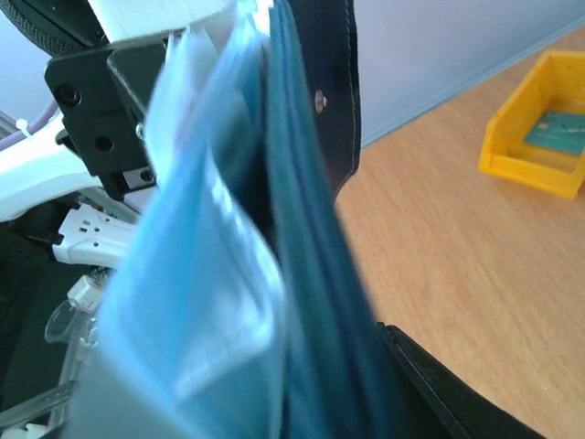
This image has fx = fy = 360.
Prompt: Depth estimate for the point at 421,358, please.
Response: 2.8 inches from the camera.

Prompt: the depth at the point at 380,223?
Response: Close to 22.3 inches.

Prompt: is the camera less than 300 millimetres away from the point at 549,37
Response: No.

